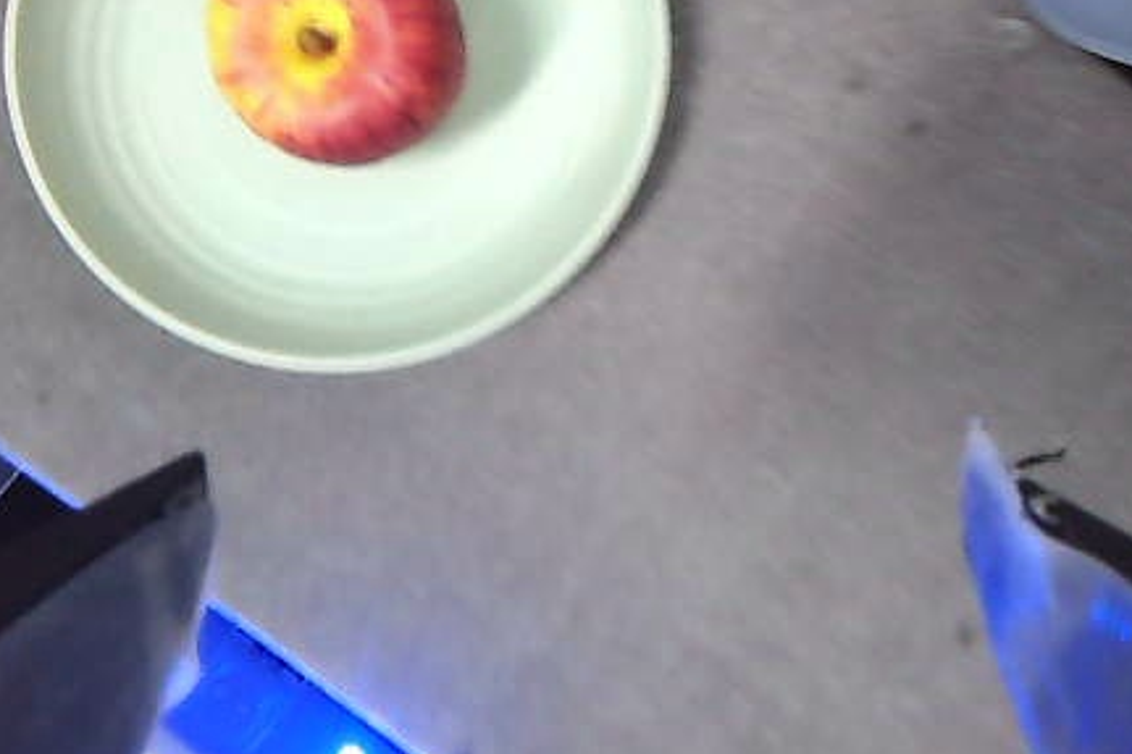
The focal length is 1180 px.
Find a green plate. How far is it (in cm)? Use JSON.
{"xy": [282, 261], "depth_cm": 38.1}
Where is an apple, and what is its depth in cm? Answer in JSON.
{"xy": [334, 24], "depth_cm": 32.9}
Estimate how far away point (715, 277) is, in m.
0.39
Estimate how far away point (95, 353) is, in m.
0.38
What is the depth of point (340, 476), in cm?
37.7
